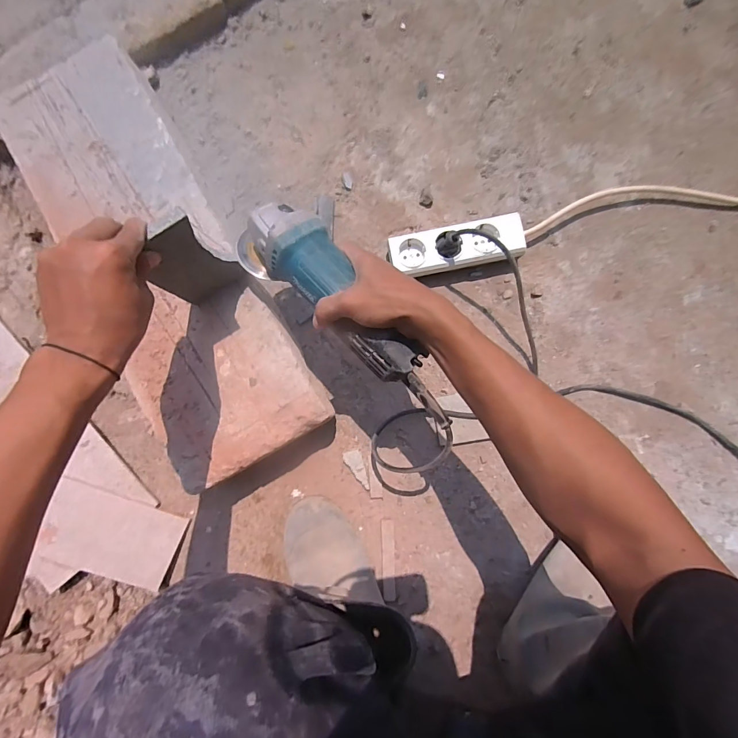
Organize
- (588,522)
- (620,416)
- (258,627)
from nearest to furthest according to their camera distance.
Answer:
(258,627), (588,522), (620,416)

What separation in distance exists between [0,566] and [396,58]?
77.1 centimetres

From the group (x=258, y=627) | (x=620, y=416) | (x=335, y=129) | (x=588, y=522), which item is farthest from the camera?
(x=335, y=129)

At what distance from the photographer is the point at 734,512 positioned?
0.536 metres

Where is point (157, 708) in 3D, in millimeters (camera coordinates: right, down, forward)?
(-79, 127, 145)

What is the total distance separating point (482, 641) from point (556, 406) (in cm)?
43.0

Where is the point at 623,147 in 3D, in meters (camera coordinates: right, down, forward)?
(0.388, -0.338, 0.593)

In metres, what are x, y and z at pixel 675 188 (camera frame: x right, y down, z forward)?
(0.461, -0.272, 0.585)

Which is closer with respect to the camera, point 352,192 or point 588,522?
point 588,522

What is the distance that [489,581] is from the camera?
54.2 cm

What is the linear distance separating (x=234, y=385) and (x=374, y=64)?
55.3 cm

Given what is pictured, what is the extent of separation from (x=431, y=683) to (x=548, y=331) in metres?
0.514

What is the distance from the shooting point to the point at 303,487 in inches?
22.35

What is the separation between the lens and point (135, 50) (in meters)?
0.602

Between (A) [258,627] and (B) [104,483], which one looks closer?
(A) [258,627]

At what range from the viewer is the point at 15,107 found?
52.6cm

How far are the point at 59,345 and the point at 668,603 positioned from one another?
41.6 centimetres

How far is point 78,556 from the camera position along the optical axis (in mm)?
540

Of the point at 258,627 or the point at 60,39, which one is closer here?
the point at 258,627

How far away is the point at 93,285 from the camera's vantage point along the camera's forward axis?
0.940 ft

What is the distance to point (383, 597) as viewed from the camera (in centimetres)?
53.7

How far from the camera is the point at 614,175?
1.937 ft

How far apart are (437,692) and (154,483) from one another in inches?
19.53
